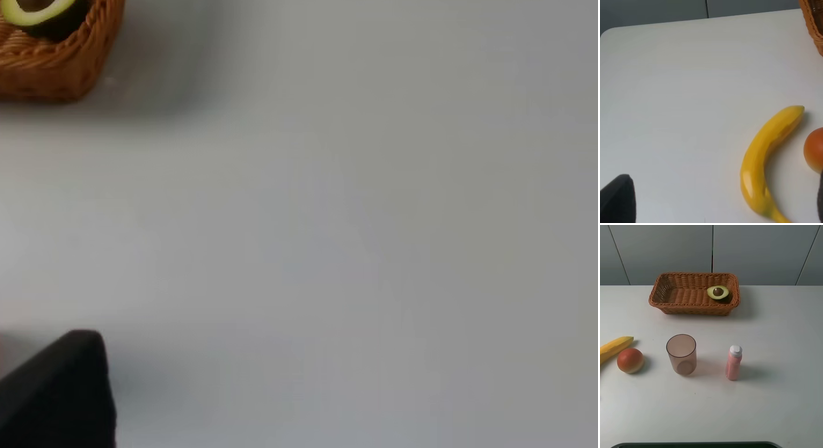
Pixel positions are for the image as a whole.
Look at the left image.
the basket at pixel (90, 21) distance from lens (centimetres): 49
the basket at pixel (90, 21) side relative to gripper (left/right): left
